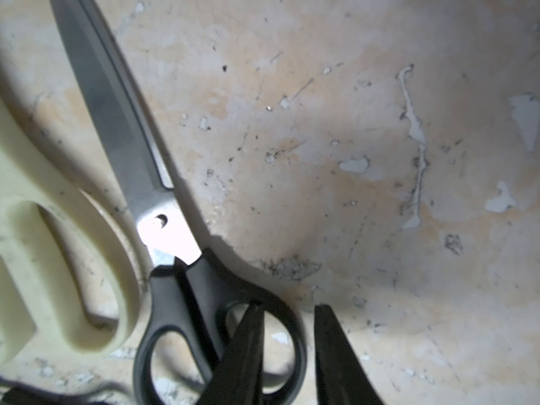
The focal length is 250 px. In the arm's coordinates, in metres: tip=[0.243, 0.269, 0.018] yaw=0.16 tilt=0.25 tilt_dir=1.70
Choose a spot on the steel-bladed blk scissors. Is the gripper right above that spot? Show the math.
Steel-bladed blk scissors: at (196, 289)
Spot straight below the gripper: (284, 307)
Offset right in the image ≈ -0.035 m
Offset up in the image ≈ 0.009 m
Image right, in the arm's axes = (cos(yaw), sin(yaw)) = (cos(0.16), sin(0.16)) = (0.987, 0.159)
Image up, in the arm's axes = (-sin(yaw), cos(yaw)) = (-0.159, 0.987)
Move = offset right · image right + offset up · image up = -0.035 · (0.987, 0.159) + 0.009 · (-0.159, 0.987) = (-0.036, 0.003) m
New position = tip + move = (0.243, 0.269) + (-0.036, 0.003) = (0.207, 0.272) m
Distance to move = √((-0.036)² + 0.003²) = 0.036 m
Lined up (within 0.02 m)? 0.036 ≥ 0.02, so no
